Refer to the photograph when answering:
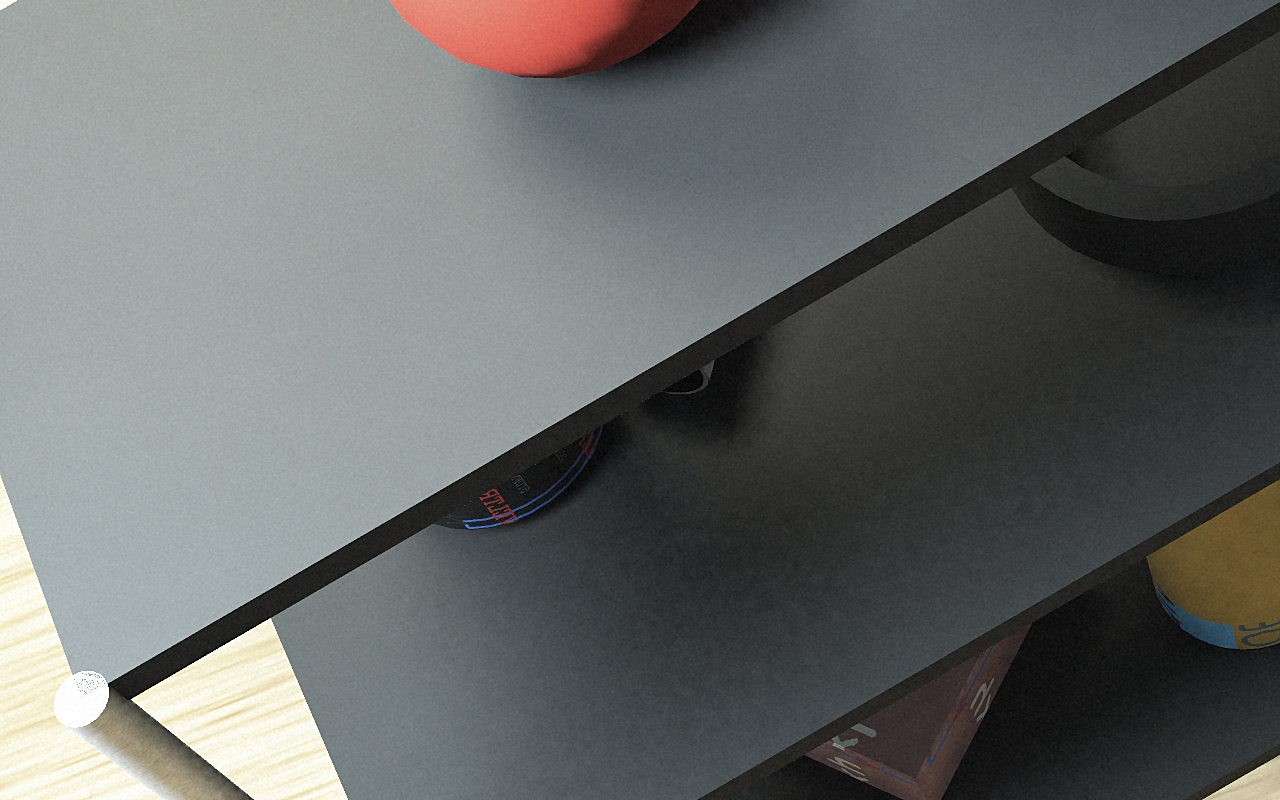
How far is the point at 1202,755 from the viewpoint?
69.5 centimetres

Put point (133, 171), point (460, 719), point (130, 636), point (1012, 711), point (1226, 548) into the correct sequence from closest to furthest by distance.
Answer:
point (130, 636) < point (133, 171) < point (460, 719) < point (1226, 548) < point (1012, 711)

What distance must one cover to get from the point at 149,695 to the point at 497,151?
413 mm

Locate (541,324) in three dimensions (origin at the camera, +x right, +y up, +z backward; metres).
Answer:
(-0.018, 0.013, -0.435)

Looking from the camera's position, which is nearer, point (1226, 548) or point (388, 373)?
point (388, 373)

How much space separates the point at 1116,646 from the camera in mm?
719

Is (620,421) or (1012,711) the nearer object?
(620,421)

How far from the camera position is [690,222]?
436 mm

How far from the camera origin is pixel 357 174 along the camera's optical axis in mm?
464

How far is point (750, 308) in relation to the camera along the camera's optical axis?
424mm

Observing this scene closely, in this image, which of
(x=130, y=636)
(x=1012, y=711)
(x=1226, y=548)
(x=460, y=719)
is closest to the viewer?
(x=130, y=636)

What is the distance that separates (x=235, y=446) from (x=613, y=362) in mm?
72

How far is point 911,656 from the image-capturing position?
56.0cm

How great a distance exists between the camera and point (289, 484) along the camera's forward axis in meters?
0.434

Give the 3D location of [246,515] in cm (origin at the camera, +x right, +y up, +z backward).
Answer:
(-7.0, -2.0, -43.3)

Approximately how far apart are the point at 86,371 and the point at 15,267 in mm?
33

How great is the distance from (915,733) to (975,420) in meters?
0.142

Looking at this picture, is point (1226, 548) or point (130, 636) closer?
point (130, 636)

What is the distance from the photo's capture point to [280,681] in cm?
80.6

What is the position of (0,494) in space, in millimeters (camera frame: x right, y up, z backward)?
(-230, -34, -878)

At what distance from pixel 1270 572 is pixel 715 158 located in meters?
0.284

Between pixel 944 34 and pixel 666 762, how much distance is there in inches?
7.91

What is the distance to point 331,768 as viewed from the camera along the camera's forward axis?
78.4cm
